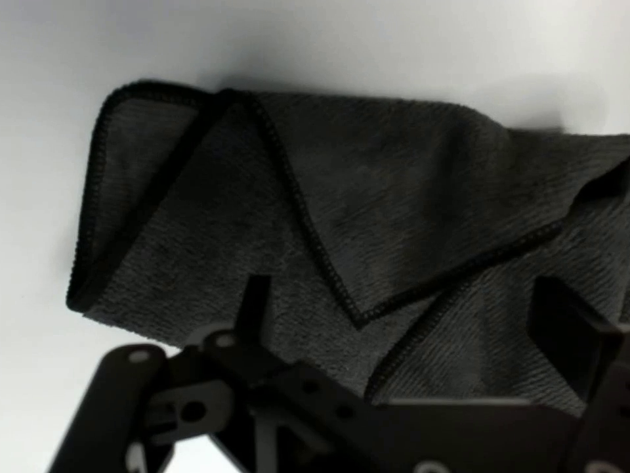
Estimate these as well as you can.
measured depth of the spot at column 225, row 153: 180 millimeters
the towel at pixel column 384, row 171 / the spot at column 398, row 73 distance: 39 millimeters
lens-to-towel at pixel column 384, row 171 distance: 185 millimeters
